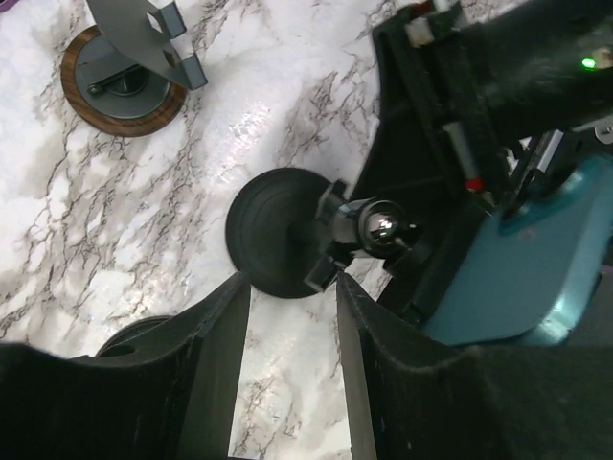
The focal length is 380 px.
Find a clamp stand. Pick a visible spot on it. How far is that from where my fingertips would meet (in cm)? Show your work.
Where the fingertips would meet: at (292, 282), depth: about 14.9 cm
Clamp stand: at (126, 80), depth: about 29.3 cm
Forward = object depth - fingertip depth = 29.3 - 14.9 = 14.4 cm
Right of the fingertips: about -13.7 cm
Down from the fingertips: about -14.0 cm
Total distance = sqrt(forward^2 + right^2 + down^2) = sqrt(14.4^2 + (-13.7)^2 + (-14.0)^2) = 24.3 cm
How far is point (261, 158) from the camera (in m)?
0.328
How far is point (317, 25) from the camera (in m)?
0.345
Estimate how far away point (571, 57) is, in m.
0.138
